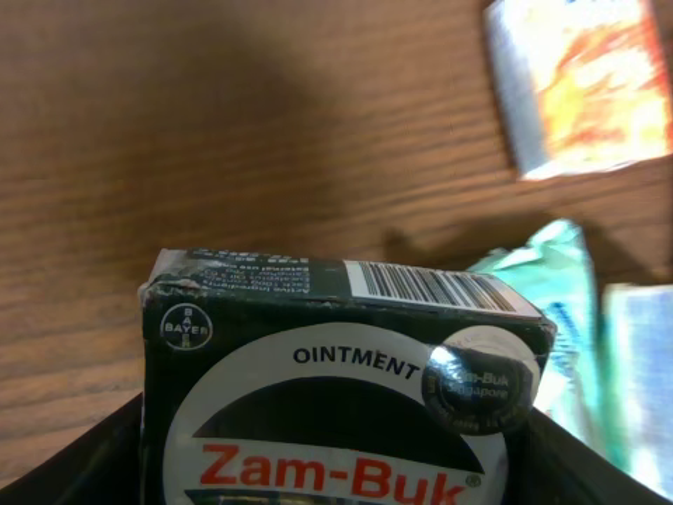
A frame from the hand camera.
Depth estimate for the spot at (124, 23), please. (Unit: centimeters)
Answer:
16.3 cm
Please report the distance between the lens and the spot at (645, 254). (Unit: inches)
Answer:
7.9 in
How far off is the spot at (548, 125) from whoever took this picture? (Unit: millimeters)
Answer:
165 mm
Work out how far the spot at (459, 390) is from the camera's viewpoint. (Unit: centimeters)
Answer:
7.0 cm
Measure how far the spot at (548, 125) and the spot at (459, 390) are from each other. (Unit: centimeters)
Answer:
12.9 cm
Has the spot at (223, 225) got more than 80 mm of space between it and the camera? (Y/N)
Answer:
Y
